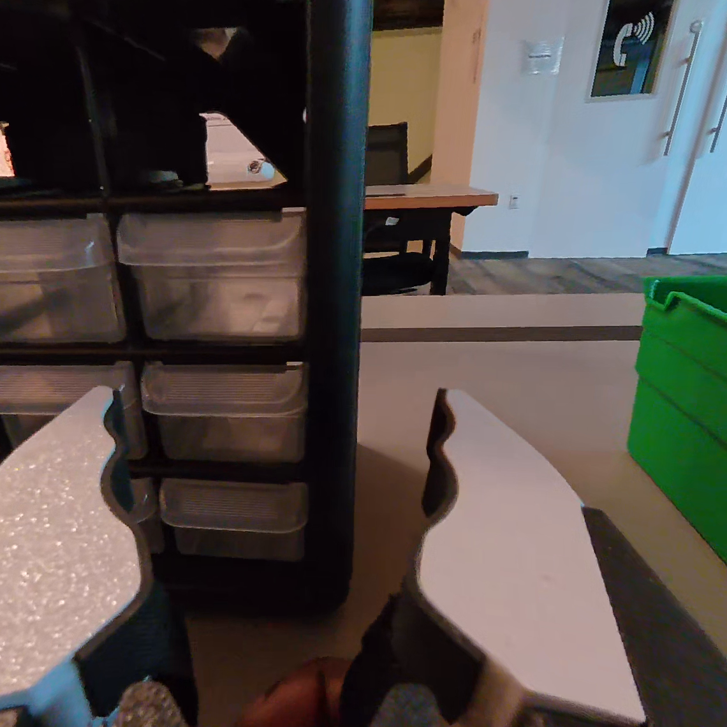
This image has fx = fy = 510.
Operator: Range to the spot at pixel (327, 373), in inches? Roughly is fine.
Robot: about 6 inches
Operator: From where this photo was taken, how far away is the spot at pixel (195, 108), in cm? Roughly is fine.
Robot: about 24 centimeters
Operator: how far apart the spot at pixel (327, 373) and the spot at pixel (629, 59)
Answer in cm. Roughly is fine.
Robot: about 513 centimeters
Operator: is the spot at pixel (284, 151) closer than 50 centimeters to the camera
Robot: yep
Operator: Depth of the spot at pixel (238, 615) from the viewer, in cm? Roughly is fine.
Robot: about 19 centimeters
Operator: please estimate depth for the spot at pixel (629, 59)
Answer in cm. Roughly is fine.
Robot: about 442 centimeters
